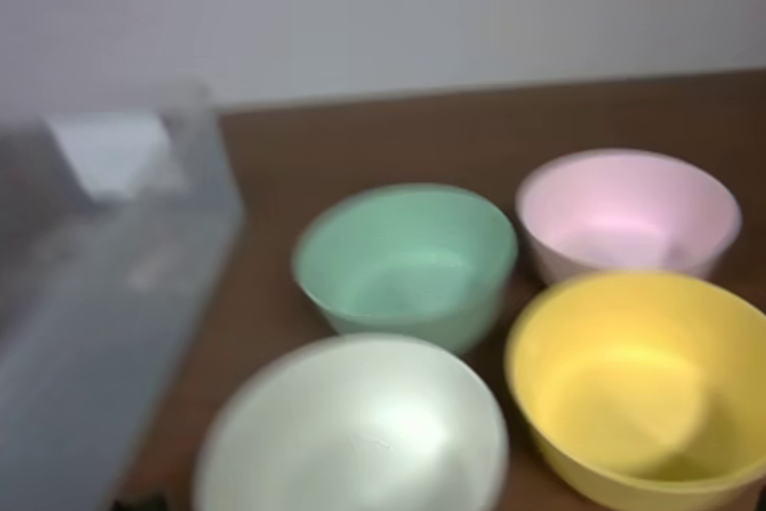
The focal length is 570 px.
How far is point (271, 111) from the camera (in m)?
0.59
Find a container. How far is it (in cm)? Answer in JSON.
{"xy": [406, 255], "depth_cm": 37.9}
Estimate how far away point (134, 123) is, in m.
0.40
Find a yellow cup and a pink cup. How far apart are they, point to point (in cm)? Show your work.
Yellow cup: at (659, 378), depth ≈ 29.1 cm
Pink cup: at (624, 209), depth ≈ 38.1 cm
Gap across the image ≈ 10.3 cm
Depth gap = 38.1 − 29.1 = 9.0 cm
Distance = √(gap across the image² + depth gap²) = √(10.3² + 9.0²) = 13.7 cm
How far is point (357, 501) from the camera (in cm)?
25.7
